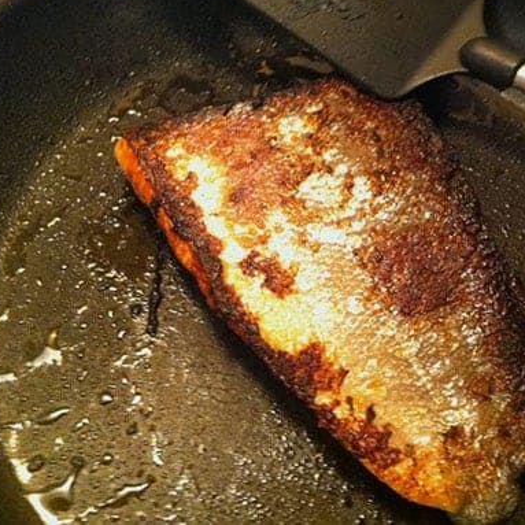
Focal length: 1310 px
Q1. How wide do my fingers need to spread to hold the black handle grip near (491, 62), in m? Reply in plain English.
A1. From the image, the width of the black handle grip near (491, 62) is estimated at 0.015 meters.

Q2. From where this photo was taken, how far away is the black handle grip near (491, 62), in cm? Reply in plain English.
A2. In camera coordinates, the black handle grip near (491, 62) has a depth of 49.5 centimeters.

